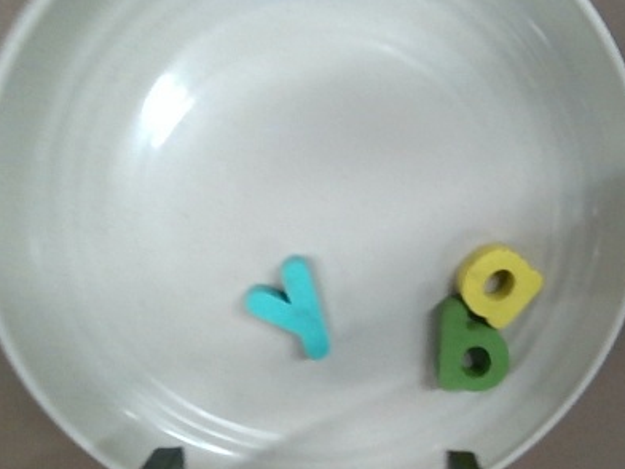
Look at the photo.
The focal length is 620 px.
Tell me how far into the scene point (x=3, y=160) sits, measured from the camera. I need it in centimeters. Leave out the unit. 17.5
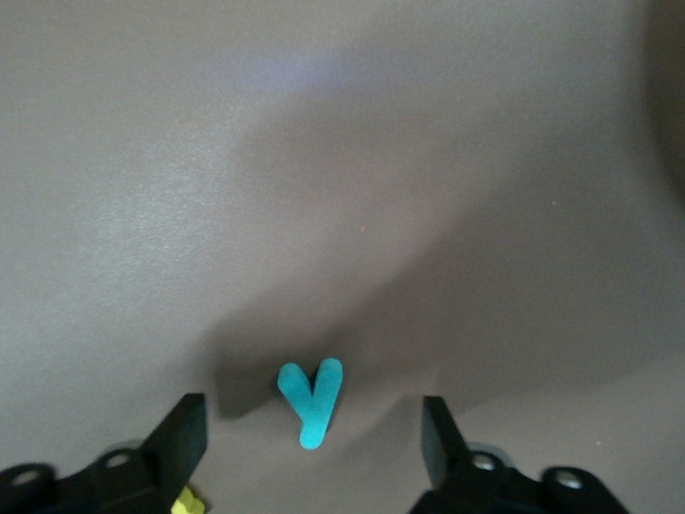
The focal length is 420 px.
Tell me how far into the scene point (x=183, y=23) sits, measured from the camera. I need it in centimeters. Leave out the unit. 13.0
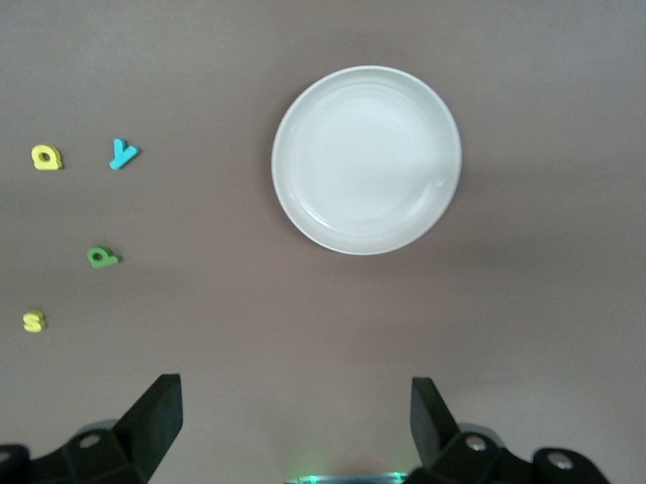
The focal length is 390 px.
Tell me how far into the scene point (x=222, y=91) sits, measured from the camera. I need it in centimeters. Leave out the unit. 40.0
